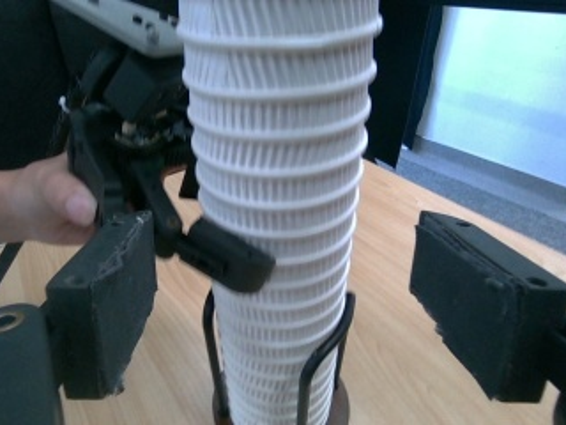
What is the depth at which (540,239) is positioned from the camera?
1471mm

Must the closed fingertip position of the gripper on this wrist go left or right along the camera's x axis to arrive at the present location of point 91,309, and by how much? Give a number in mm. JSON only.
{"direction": "left", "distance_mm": 32}

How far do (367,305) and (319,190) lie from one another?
10.92 inches

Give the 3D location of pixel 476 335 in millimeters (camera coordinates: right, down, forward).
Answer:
(39, 25, 80)

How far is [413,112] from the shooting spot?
1.821 meters

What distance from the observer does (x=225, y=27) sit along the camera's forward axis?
12.1cm

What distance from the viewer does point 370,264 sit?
45.0 centimetres

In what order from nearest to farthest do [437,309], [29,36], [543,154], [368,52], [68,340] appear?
[68,340] → [437,309] → [368,52] → [29,36] → [543,154]

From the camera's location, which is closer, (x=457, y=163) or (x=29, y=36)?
(x=29, y=36)

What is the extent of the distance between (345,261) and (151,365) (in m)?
0.240

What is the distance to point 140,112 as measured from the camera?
184 mm

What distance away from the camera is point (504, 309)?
0.072 m

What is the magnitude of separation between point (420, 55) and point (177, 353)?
52.07 inches

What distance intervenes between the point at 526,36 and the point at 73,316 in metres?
1.819

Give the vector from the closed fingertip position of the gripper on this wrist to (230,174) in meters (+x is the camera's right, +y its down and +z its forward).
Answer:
(-0.020, -0.021, 0.037)

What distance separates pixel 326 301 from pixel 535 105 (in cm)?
171.2

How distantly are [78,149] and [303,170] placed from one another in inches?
4.55

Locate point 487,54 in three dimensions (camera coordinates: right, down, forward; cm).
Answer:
(80.9, -63.1, 159.5)

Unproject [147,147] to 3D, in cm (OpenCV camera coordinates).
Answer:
(-7.0, -3.4, 19.5)

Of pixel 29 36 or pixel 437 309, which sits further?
pixel 29 36

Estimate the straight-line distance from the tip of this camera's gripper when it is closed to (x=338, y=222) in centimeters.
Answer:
6.0

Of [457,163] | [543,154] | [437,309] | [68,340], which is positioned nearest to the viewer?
[68,340]

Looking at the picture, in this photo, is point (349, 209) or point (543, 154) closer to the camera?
point (349, 209)

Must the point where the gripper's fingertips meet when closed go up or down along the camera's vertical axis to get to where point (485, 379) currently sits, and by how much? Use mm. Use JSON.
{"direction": "down", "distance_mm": 26}

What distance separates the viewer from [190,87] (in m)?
0.141

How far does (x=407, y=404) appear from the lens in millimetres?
316

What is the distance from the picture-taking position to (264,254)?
162 millimetres
